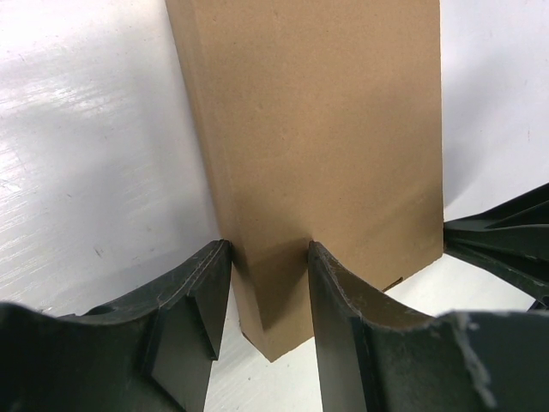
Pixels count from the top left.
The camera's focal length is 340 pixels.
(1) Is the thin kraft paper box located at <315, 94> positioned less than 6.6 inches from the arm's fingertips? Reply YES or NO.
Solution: YES.
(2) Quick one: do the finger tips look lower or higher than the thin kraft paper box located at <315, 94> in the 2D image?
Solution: Lower.
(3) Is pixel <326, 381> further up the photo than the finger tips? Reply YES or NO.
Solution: NO.
